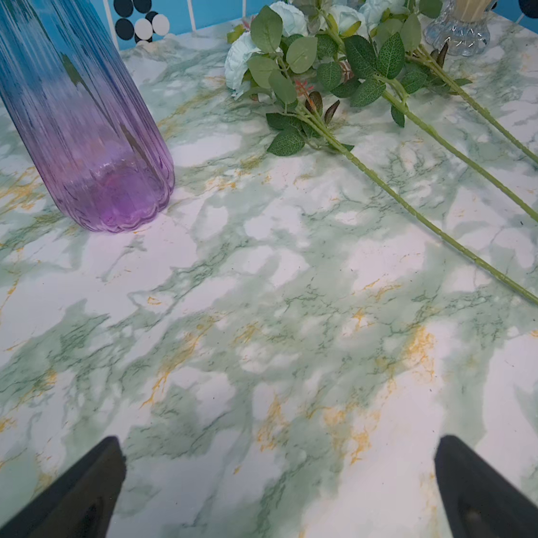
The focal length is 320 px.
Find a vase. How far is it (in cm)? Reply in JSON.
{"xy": [83, 121], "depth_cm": 23.4}
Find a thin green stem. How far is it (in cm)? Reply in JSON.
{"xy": [422, 125], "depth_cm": 34.4}
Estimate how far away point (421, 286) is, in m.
0.274
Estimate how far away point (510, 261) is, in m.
0.288
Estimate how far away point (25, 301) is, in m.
0.262
